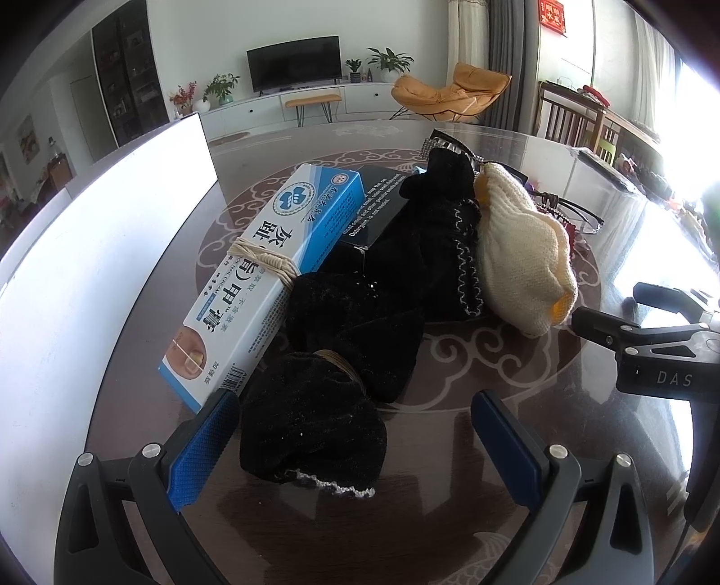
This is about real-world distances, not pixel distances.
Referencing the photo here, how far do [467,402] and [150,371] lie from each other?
198 mm

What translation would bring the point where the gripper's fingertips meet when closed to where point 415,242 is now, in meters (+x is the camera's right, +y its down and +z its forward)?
(0.032, -0.070, 0.005)

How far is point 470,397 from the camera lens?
0.431 feet

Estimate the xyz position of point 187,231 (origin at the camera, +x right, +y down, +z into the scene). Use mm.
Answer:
(-175, -86, 248)

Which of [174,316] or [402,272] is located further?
[174,316]

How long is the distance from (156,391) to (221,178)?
0.31 meters

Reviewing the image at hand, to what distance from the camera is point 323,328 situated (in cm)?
12.0

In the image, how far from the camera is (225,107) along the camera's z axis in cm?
195.8

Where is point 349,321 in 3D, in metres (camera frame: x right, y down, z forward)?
(-0.002, 0.004, 0.118)

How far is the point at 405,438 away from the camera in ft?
0.40

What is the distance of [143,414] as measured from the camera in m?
0.13

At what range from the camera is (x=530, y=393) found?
0.13 meters

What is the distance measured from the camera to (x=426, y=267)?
13.2 centimetres

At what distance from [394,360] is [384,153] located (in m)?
0.32

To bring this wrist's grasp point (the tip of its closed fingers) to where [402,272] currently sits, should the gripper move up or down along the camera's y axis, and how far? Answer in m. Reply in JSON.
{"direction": "up", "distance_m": 0.054}

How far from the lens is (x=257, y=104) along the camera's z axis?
6.564ft

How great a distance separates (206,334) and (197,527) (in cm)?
10.2

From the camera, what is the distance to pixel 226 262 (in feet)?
0.41

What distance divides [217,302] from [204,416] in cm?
5.4

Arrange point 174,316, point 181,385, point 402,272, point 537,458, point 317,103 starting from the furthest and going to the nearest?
point 317,103, point 174,316, point 402,272, point 181,385, point 537,458

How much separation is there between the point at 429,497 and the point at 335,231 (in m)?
0.14

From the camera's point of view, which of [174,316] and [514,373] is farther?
[174,316]

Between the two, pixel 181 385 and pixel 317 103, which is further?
pixel 317 103

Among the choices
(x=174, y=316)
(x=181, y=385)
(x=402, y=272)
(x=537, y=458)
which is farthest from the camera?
(x=174, y=316)

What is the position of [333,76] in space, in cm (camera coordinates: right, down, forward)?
(-18.9, -231.3, 198.9)

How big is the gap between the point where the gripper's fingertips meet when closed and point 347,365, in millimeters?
26

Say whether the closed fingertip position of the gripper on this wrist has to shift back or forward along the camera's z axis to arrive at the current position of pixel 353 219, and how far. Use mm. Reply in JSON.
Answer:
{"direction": "forward", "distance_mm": 28}
